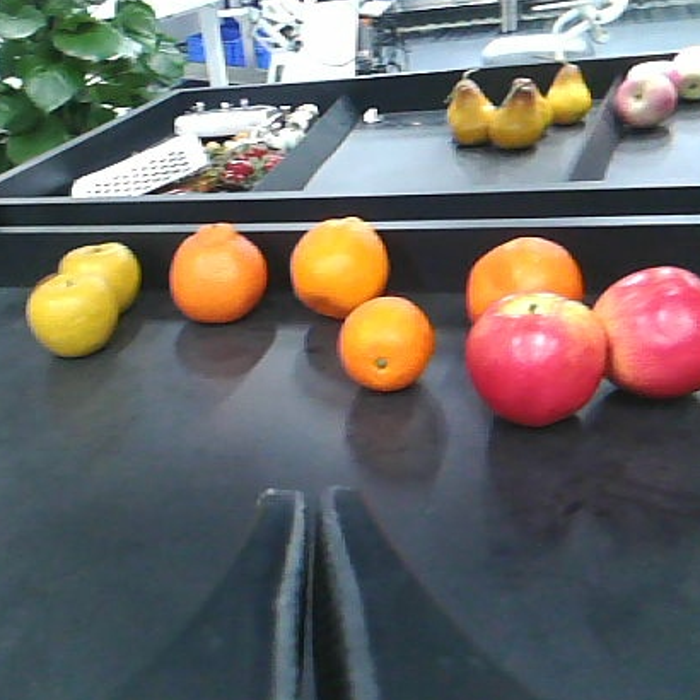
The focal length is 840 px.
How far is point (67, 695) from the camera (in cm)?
44.7
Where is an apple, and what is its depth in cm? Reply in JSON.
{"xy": [668, 321], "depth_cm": 57.7}
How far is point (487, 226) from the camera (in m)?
0.819
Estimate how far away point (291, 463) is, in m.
0.615
